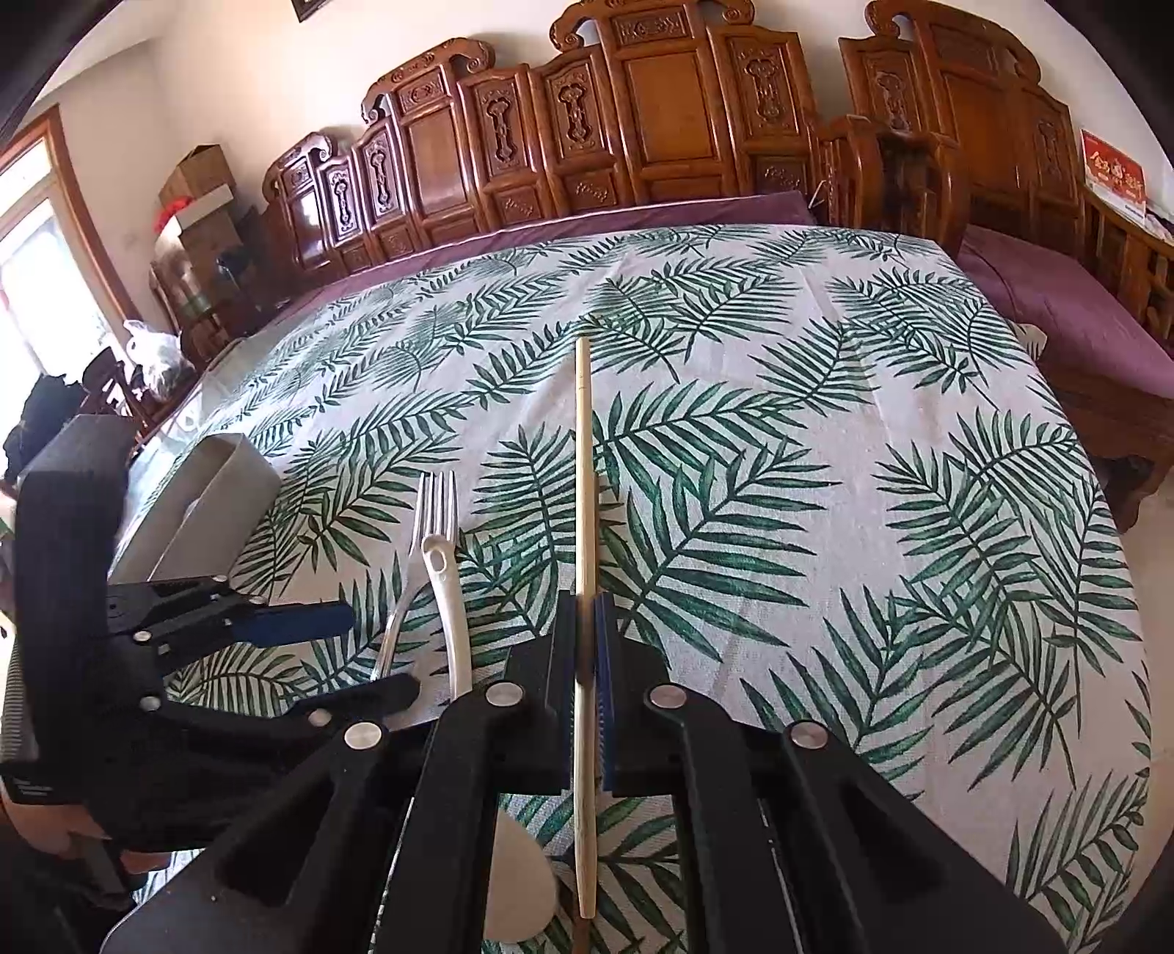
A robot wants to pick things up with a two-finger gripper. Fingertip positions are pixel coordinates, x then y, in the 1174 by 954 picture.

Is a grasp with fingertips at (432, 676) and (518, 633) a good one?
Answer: No

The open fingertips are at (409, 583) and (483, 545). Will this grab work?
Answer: Yes

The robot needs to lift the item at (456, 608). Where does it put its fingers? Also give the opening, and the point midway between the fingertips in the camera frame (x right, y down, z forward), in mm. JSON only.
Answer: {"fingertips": [[403, 610], [498, 553]], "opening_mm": 53, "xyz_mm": [-61, 40, 197]}

